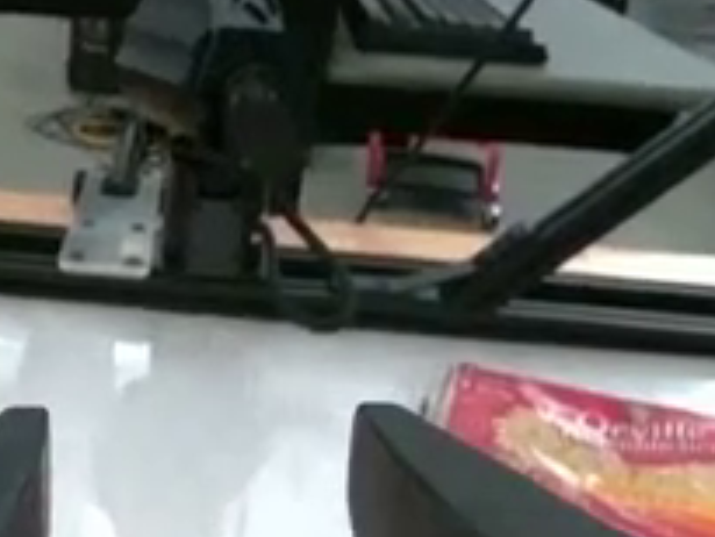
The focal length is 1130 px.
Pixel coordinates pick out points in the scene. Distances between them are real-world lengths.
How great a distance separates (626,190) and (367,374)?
0.540 feet

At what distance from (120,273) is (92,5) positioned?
40.2 centimetres

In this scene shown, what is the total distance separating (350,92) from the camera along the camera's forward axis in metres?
0.95

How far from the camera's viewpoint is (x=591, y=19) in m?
1.24

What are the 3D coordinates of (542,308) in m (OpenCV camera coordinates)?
(0.095, 0.022, 0.645)

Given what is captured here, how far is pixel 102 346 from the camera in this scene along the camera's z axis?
1.808 ft

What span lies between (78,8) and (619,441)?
0.60 m

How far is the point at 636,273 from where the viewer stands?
0.74m

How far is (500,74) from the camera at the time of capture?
0.98m

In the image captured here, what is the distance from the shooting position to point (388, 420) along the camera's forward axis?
0.10 meters

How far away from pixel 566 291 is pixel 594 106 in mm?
350

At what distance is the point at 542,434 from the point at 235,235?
19.7 cm

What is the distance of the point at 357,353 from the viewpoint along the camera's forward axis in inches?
23.20

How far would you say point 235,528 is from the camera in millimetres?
433

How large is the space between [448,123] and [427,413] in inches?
18.98

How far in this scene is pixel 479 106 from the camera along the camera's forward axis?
975 millimetres

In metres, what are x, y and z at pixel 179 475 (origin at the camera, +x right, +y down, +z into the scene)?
(-0.073, 0.085, 0.459)

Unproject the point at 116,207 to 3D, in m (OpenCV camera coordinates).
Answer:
(-0.146, -0.037, 0.677)
